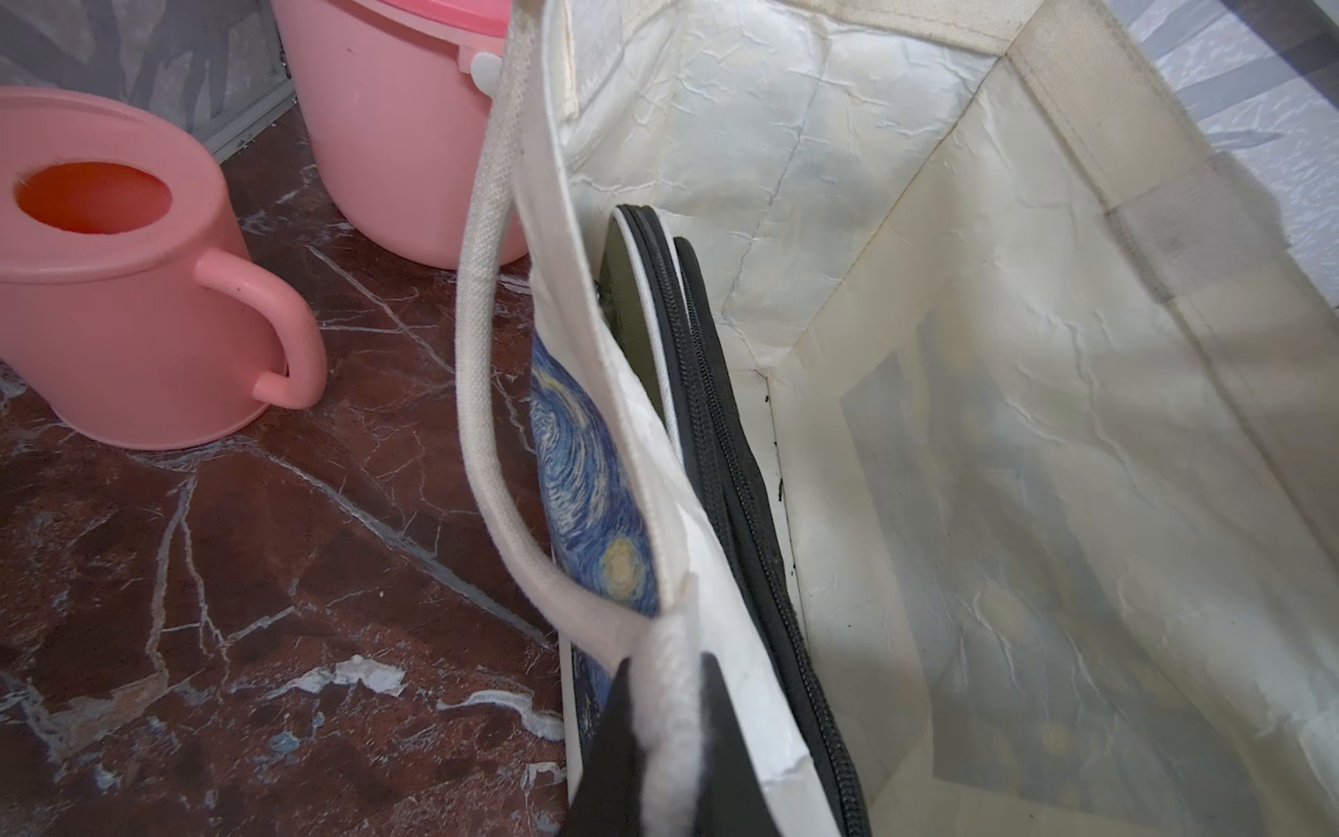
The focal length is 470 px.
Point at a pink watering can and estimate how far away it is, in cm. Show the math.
Pixel: (160, 338)
Endpoints: (163, 121), (163, 448)
Apparent size = 448 − 121 = 327 px
Actual size ≈ 14.4 cm
Distance = focal length × actual size / apparent size = 470 × 14.4 / 327 = 20.7 cm
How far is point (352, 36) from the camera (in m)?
0.227
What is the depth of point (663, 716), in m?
0.068
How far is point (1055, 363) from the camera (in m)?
0.193
